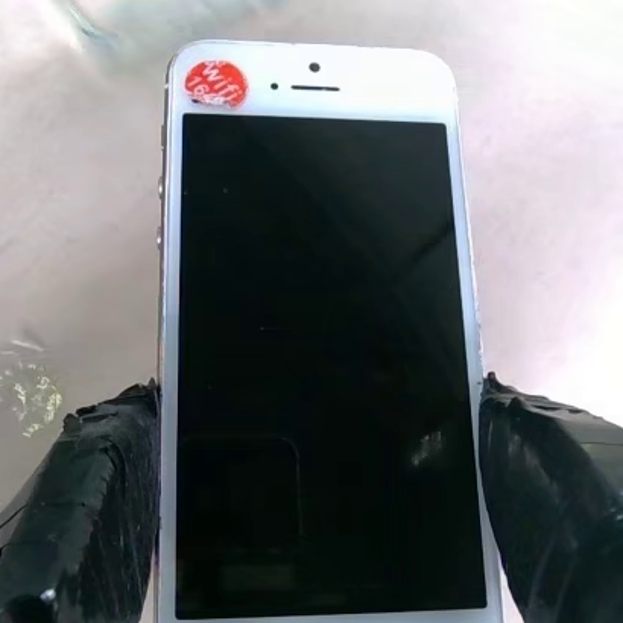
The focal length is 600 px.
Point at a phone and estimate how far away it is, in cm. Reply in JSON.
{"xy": [319, 348], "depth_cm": 9.9}
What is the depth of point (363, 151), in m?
0.11
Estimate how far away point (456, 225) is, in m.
0.11
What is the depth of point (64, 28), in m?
0.15
